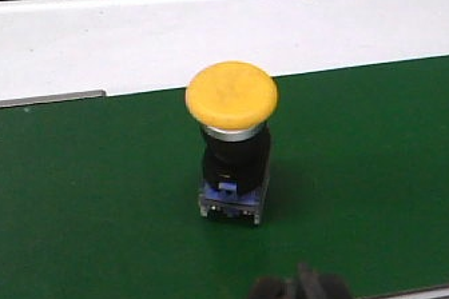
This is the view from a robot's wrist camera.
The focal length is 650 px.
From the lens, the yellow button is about 10in away.
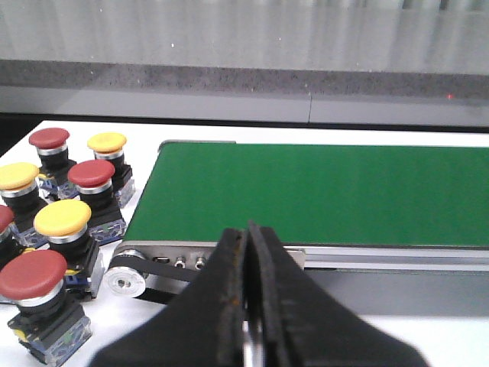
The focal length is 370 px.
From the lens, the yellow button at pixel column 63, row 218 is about 11in away.
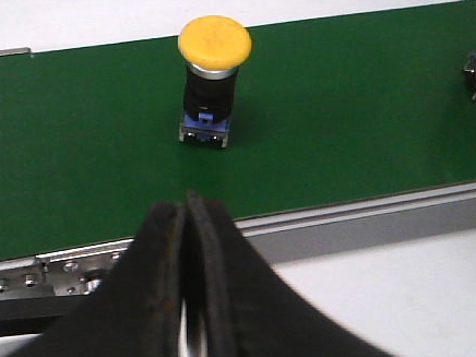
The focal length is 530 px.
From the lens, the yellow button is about 10in away.
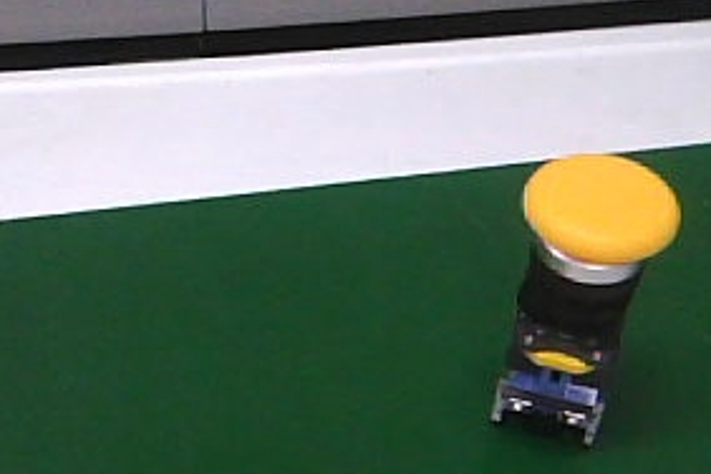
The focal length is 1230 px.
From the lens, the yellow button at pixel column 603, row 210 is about 12in away.
